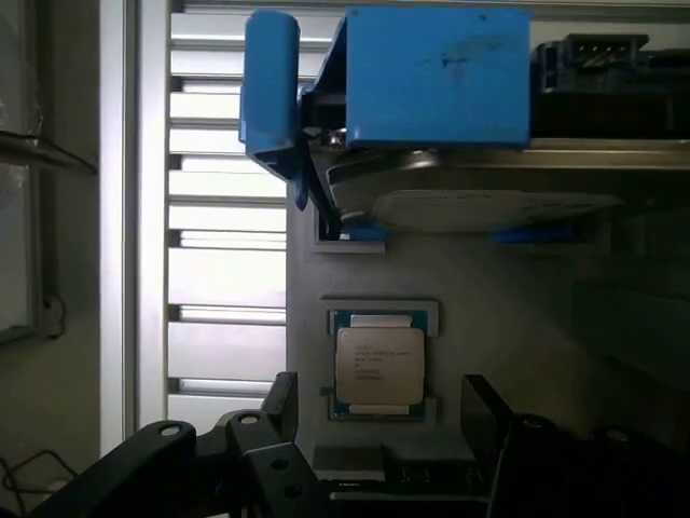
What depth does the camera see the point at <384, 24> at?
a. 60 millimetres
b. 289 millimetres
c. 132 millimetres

a

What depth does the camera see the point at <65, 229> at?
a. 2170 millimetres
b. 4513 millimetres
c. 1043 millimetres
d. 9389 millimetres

c

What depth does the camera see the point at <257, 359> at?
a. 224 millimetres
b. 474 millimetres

a

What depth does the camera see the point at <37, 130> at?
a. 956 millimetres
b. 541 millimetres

a

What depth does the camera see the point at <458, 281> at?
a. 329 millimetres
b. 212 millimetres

b

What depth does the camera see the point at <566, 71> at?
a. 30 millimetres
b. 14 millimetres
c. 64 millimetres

c

